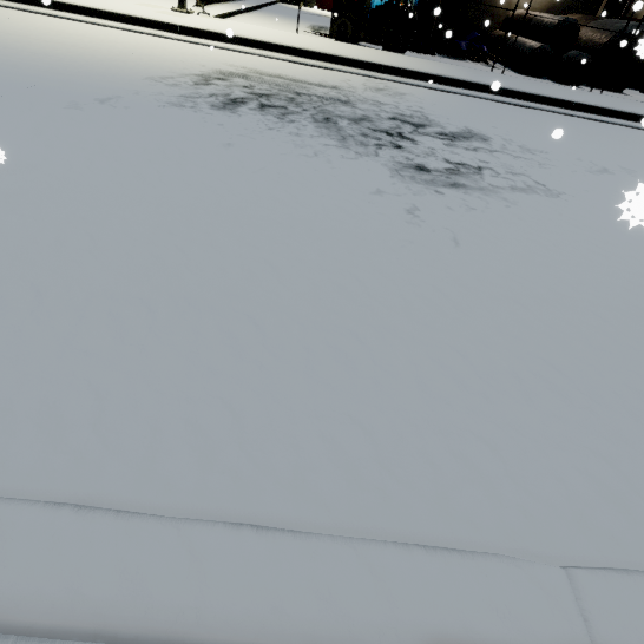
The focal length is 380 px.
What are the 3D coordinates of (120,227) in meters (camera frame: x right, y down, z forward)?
(-1.51, -0.71, 2.86)

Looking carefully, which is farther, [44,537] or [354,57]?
[354,57]

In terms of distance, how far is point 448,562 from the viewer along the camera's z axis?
54.0 inches

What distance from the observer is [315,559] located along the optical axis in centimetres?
131

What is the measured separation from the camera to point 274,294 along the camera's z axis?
8.31 ft

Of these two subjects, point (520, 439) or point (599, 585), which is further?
point (520, 439)

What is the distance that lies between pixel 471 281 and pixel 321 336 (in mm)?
1465

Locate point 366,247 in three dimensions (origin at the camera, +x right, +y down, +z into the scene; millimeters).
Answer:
(371, -621, 3188)

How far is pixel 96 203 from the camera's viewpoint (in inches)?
121

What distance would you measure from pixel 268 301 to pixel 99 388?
42.8 inches

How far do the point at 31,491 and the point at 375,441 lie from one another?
4.66ft

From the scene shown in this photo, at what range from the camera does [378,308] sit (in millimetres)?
2596

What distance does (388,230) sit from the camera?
3.47 metres

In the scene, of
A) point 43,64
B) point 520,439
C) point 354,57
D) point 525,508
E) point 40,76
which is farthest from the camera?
point 354,57

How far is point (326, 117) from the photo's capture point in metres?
6.06

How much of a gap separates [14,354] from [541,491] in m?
2.63

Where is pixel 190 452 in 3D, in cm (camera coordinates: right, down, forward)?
(-57, 57, 162)

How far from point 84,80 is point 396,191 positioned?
4854mm

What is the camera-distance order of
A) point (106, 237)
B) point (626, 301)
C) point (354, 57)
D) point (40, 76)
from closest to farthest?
point (106, 237) → point (626, 301) → point (40, 76) → point (354, 57)

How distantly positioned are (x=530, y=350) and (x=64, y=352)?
2.75 metres

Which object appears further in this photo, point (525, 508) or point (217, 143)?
point (217, 143)

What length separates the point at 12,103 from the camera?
4.45 metres

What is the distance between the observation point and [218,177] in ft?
12.4
